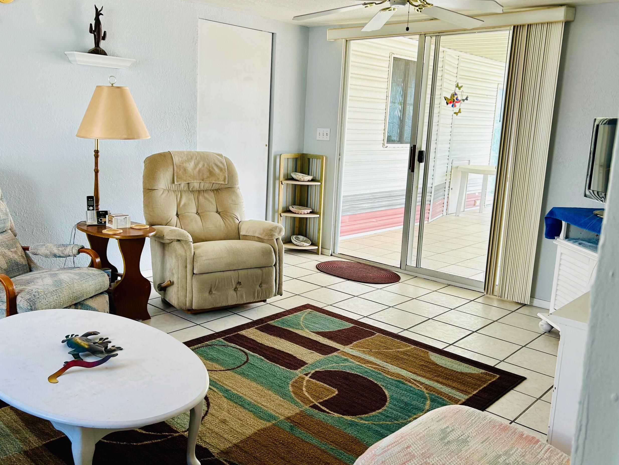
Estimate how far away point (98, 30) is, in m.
3.772
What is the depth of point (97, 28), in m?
3.772
